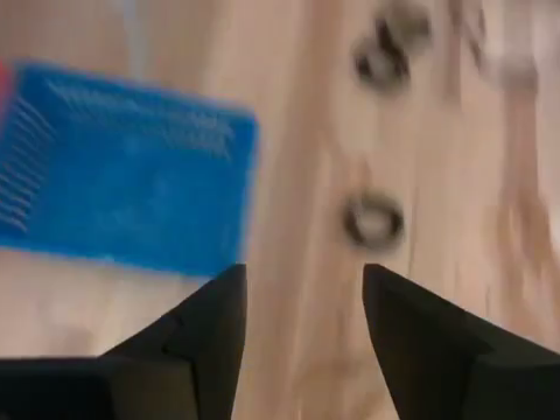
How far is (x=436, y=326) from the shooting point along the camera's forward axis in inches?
2.70

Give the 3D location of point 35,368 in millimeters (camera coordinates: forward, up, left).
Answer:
(34, -15, 23)

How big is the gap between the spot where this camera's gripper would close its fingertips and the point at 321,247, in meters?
0.194

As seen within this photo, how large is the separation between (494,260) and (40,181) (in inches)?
14.66

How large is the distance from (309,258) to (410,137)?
0.153 meters

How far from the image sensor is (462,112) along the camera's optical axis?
37.5cm

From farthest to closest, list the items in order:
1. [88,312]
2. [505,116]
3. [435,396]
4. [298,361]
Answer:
[505,116] > [298,361] > [88,312] > [435,396]

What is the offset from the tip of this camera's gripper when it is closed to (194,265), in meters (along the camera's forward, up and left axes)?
(0.164, -0.020, 0.071)

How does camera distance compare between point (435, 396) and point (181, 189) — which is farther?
point (181, 189)

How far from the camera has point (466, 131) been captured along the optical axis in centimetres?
37.0

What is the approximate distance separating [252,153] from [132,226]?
102 millimetres

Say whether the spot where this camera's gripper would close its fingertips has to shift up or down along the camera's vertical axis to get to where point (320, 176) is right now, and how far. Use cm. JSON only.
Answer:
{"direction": "up", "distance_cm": 4.8}

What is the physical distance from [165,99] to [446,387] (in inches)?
9.17

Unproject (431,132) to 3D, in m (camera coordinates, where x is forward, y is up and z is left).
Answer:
(0.359, 0.073, -0.143)

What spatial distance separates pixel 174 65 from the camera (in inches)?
12.35

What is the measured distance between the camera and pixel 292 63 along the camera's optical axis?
342mm

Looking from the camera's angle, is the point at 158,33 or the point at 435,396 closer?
the point at 435,396

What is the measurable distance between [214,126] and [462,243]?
0.236 metres

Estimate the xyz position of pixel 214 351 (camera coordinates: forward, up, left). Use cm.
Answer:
(6.7, -2.5, 1.2)

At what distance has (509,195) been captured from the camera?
361 mm

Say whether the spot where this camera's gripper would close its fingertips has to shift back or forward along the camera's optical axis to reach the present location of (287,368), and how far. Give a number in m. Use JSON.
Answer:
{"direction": "forward", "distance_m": 0.162}

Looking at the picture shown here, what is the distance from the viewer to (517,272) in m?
0.340

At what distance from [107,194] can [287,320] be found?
16.1 centimetres

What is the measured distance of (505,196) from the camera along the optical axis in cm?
36.0

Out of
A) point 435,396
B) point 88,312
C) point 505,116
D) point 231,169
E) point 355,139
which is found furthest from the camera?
point 505,116

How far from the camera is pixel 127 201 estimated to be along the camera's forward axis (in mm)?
275
